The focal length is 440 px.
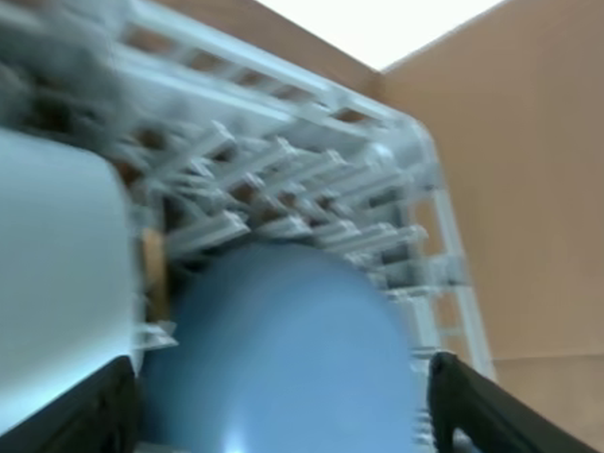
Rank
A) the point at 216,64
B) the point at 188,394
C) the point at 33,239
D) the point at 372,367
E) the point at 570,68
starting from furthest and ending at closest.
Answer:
the point at 570,68, the point at 216,64, the point at 372,367, the point at 188,394, the point at 33,239

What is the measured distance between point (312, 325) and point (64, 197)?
14.3 centimetres

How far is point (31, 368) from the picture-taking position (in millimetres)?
118

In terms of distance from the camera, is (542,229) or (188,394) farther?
(542,229)

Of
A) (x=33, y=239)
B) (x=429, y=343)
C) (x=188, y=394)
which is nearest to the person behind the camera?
(x=33, y=239)

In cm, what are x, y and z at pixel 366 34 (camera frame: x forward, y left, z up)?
(55.2, -7.9, 23.9)

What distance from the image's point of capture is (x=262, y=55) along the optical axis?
280 millimetres

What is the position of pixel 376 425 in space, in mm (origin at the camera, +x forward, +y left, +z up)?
(251, -42, -113)

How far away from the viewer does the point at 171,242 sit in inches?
10.58

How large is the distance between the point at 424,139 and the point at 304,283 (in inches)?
10.27

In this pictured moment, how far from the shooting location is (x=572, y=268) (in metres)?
0.469

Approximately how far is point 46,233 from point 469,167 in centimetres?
51.4

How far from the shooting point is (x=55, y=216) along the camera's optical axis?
12.6cm

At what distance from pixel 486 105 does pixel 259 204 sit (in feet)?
1.103

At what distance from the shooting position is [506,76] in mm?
527

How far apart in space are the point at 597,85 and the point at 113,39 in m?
0.470

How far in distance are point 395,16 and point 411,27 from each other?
3.7 cm

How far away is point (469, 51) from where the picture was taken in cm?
55.8

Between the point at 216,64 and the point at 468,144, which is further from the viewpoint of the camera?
the point at 468,144

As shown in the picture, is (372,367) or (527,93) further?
(527,93)

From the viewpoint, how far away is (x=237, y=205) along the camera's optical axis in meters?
0.343

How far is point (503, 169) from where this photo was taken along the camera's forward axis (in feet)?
1.711

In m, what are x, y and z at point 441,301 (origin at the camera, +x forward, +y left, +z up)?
(0.431, -0.134, -0.072)
